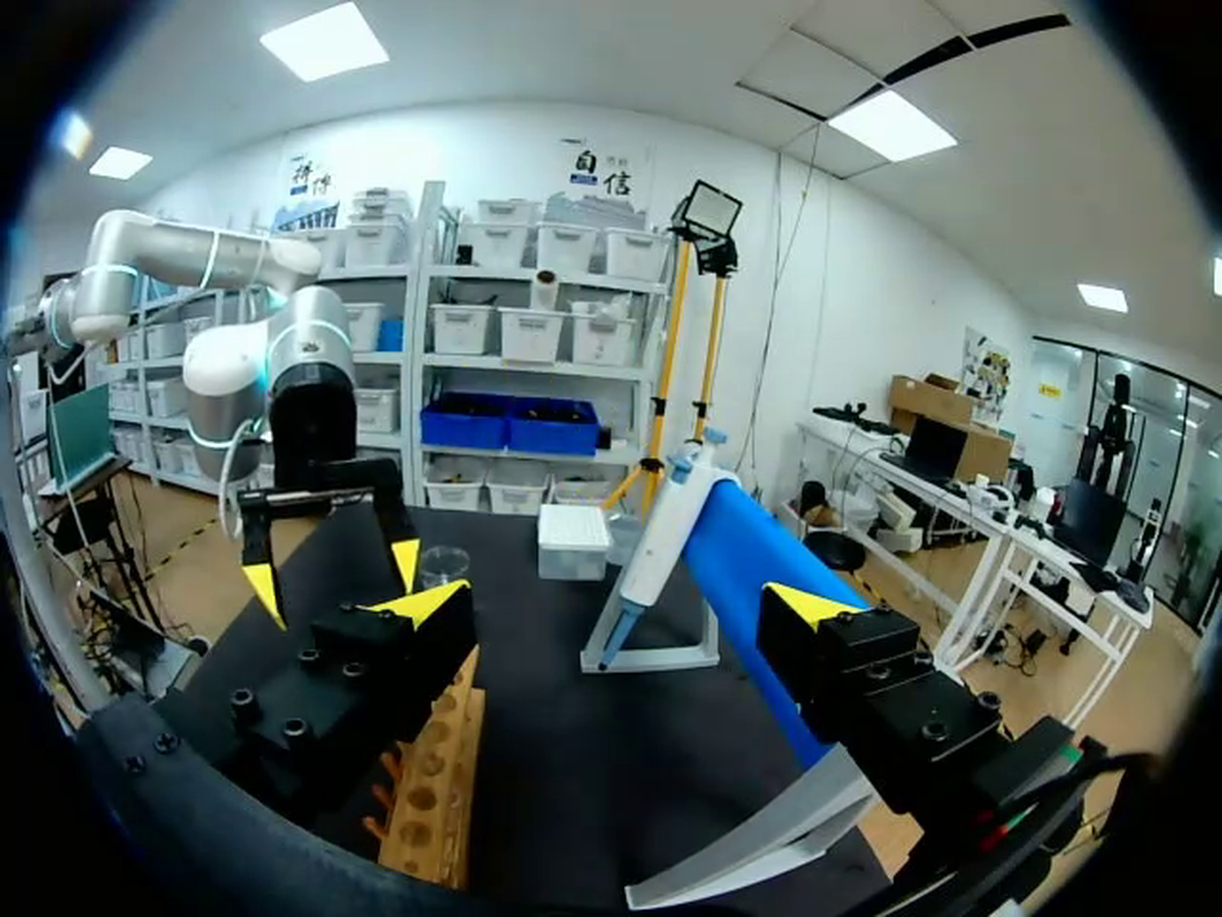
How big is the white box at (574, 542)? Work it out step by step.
True span: about 10.2 cm
Endpoints: (539, 542), (610, 542)
Apparent span = 610 - 539 = 71 px
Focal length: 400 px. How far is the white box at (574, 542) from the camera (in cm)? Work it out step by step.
Distance = focal length * true span / apparent span = 400 * 10.2 / 71 = 57.5 cm
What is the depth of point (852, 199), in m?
2.27
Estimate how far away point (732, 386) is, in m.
2.50
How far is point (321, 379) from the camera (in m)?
0.21
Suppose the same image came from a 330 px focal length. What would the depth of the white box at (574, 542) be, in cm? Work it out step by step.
Distance = focal length * true span / apparent span = 330 * 10.2 / 71 = 47.4 cm
